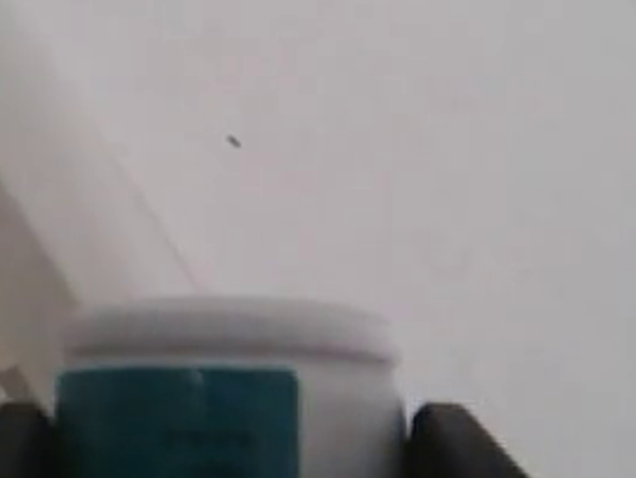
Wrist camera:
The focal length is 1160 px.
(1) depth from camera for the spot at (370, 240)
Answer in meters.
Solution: roughly 0.185 meters
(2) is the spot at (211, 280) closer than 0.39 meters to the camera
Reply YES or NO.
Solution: YES
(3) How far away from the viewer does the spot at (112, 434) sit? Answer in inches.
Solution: roughly 3.9 inches
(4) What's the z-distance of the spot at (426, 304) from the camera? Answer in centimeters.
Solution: roughly 18.5 centimeters
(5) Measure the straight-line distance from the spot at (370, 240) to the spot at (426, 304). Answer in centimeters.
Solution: roughly 1.3 centimeters
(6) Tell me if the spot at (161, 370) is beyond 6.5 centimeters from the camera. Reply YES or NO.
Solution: YES
